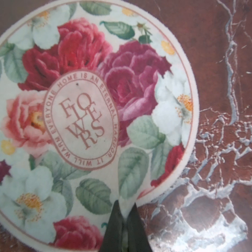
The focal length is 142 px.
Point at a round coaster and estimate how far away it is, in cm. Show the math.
Position in the image: (80, 121)
Endpoints: (4, 33), (149, 201)
Apparent span = sqrt((149 - 4)**2 + (201 - 33)**2) = 222 px
Real span ~ 16.0 cm
Depth = focal length * real span / apparent span = 142 * 16.0 / 222 = 10.2 cm
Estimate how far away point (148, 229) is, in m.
0.10
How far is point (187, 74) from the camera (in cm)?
10.3
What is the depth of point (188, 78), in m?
0.10
